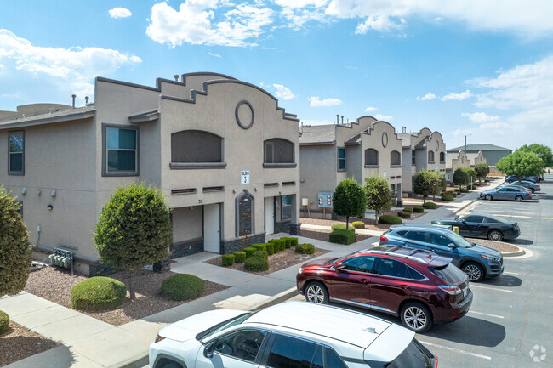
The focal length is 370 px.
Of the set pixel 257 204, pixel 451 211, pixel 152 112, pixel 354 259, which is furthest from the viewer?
pixel 451 211

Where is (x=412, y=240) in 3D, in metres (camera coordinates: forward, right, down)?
(14.29, 5.24, 2.17)

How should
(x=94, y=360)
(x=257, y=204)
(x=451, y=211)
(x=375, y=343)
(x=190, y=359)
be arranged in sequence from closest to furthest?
(x=375, y=343) < (x=190, y=359) < (x=94, y=360) < (x=257, y=204) < (x=451, y=211)

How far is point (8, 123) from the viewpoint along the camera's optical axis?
53.2 feet

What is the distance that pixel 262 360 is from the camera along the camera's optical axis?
500cm

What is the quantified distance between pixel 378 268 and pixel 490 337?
115 inches

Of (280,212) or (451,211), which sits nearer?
(280,212)

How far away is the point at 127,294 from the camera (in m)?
11.5

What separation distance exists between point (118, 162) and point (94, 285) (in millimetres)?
5273

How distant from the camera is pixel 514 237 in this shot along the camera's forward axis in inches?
765

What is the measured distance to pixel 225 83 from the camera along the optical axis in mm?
16547

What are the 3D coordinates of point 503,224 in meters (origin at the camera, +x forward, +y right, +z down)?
(19.59, 12.01, 2.16)

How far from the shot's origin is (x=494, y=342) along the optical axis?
27.5 feet

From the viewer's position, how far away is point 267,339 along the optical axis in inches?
201

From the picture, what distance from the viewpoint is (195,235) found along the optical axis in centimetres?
1686

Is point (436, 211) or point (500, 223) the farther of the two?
point (436, 211)

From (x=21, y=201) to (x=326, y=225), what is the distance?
56.5 feet

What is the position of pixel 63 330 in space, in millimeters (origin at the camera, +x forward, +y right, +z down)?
(8766, -5052, 3469)

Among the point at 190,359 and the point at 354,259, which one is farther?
the point at 354,259

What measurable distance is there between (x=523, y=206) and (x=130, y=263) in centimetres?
3739

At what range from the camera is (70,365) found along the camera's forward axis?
709 centimetres

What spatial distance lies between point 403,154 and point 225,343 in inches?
1582

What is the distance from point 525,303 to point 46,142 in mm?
18169
